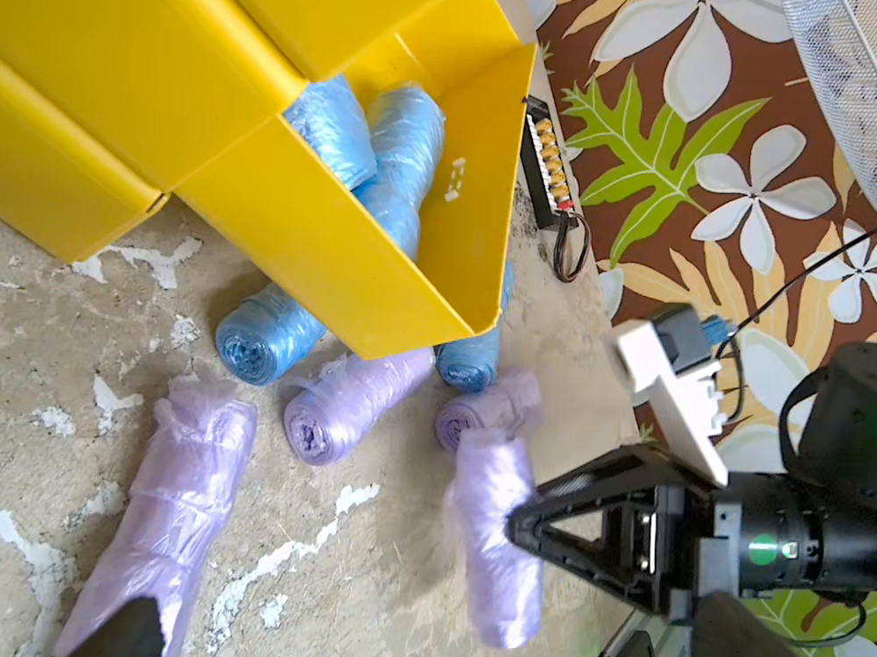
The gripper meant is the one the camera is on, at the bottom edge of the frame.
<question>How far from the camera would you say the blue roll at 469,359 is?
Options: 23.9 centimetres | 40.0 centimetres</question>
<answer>40.0 centimetres</answer>
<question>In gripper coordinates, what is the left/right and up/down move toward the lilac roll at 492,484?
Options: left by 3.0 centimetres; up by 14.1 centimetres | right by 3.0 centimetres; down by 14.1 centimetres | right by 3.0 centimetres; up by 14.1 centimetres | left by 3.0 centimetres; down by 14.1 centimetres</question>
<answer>right by 3.0 centimetres; down by 14.1 centimetres</answer>
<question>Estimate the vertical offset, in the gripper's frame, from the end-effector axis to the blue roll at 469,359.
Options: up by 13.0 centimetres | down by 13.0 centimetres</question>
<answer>down by 13.0 centimetres</answer>
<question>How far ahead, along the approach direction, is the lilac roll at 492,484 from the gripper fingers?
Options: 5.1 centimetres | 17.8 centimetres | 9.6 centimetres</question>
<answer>17.8 centimetres</answer>
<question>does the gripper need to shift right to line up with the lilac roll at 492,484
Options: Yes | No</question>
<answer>Yes</answer>
